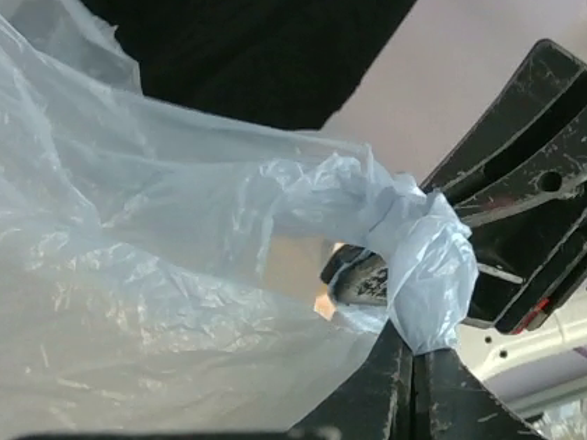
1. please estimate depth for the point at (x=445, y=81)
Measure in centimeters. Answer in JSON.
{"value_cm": 78.9}
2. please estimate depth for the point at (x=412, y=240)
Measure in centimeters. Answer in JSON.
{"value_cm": 13.6}
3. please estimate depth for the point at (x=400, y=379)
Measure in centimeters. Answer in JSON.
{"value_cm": 10.0}
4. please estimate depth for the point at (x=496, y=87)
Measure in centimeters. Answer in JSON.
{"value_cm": 77.3}
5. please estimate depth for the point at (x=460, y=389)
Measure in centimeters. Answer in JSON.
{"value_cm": 9.3}
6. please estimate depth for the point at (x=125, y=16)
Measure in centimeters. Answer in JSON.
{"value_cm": 56.6}
